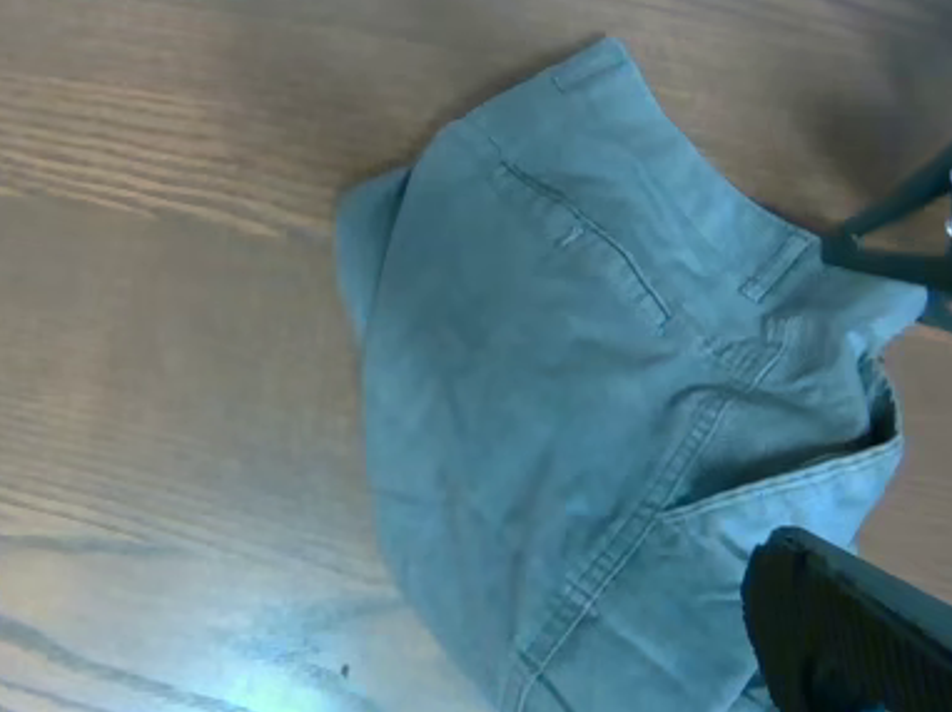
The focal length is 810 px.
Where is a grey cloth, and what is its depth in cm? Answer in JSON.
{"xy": [629, 409], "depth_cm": 43.9}
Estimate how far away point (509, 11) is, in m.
0.520
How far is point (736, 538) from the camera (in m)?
0.405
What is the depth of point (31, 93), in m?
0.504
